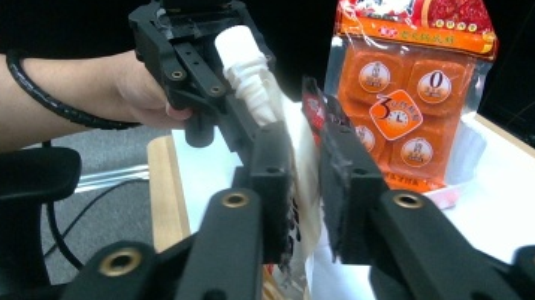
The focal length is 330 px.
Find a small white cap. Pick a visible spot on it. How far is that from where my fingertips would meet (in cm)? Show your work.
Where the fingertips would meet: pixel (295, 160), depth: about 11.2 cm
Small white cap: pixel (236, 45), depth: about 13.9 cm
Forward = object depth - fingertip depth = 13.9 - 11.2 = 2.7 cm
Right of the fingertips: about -2.3 cm
Down from the fingertips: about -4.7 cm
Total distance = sqrt(forward^2 + right^2 + down^2) = sqrt(2.7^2 + (-2.3)^2 + (-4.7)^2) = 5.9 cm
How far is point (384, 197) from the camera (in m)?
0.073
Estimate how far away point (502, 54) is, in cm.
136.0
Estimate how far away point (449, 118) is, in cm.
37.9
